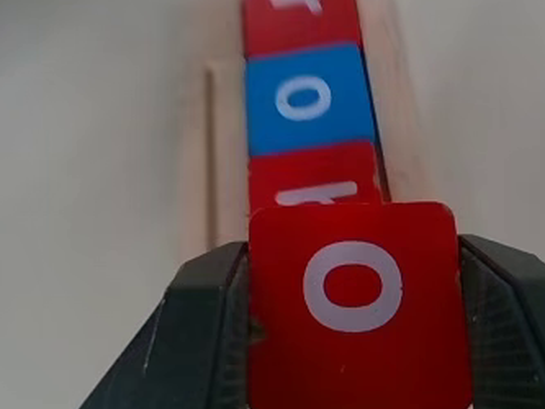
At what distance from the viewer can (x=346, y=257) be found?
9.7cm

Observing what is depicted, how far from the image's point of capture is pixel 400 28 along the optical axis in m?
0.18

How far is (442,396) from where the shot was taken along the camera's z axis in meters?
0.09

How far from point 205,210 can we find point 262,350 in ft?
0.22

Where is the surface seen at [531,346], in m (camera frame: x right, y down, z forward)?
(0.027, 0.015, 0.066)

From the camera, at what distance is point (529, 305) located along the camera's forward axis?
0.07 meters

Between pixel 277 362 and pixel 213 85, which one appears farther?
pixel 213 85

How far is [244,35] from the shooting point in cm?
16.9

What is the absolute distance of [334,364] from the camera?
0.306 feet

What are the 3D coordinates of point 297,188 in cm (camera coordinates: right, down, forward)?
(0.5, -0.3, 13.7)

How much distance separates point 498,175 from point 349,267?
0.234 feet

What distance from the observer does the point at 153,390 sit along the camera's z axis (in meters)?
0.07

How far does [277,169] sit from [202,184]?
0.03 m

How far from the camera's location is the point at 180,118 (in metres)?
0.18

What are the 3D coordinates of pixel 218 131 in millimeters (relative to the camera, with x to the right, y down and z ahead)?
(-14, -19, 168)

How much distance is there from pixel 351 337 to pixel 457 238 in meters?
0.02

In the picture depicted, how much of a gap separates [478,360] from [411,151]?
7.7 centimetres

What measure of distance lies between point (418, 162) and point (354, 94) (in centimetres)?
2.3

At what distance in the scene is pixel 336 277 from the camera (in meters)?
0.10
